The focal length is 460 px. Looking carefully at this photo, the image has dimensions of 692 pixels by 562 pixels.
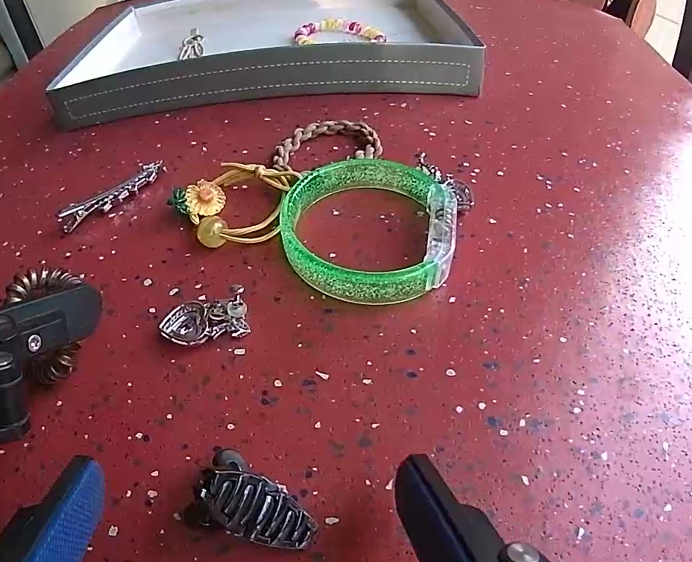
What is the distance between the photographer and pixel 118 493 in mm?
123

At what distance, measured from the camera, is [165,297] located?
0.175 m

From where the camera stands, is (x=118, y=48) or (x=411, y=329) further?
(x=118, y=48)

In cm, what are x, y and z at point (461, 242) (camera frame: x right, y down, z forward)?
(5.0, -1.7, 19.4)

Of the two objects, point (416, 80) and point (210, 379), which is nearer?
point (210, 379)

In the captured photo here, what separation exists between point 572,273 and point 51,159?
31.0 cm

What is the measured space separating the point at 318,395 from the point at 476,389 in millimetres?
54

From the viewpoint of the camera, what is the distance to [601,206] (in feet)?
0.706

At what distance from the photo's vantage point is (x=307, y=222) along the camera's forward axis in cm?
20.1

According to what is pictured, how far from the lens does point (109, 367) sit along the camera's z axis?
154 mm

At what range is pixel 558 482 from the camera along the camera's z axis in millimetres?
129

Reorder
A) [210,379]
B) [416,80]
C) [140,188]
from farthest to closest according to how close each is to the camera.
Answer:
1. [416,80]
2. [140,188]
3. [210,379]

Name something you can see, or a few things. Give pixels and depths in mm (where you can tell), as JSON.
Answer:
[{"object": "green bangle", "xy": [365, 233]}, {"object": "silver heart charm", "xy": [201, 323], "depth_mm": 161}, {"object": "braided bracelet", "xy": [328, 136]}]

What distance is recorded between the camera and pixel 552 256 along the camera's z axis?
0.191 m

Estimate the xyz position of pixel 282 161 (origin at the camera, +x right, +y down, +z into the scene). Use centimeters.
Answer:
(-3.0, -6.0, 22.3)

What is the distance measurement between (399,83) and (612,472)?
0.793ft

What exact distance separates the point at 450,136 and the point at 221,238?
14.4 cm

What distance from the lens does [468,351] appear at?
16.0 centimetres
